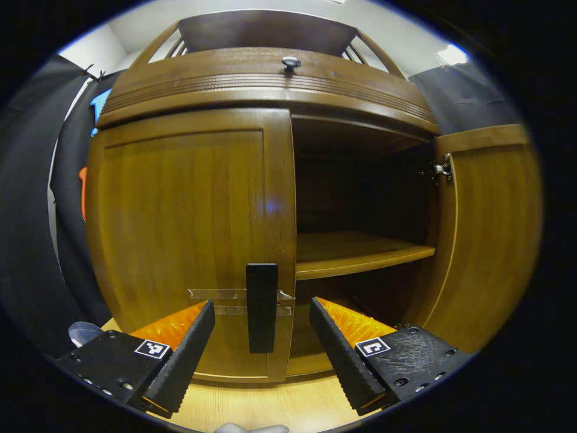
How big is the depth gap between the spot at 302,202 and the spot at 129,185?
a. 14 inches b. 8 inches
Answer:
a
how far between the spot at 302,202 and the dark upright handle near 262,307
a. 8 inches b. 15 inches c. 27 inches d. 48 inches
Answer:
b
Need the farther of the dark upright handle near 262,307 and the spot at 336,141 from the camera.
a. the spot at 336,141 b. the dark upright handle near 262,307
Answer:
a
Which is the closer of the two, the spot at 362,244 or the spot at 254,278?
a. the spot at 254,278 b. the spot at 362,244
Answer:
a
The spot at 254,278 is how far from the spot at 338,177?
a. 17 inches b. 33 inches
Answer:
a
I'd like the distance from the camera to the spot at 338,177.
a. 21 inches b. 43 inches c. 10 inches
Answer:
a
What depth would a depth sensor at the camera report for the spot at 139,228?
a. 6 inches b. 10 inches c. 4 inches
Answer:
a
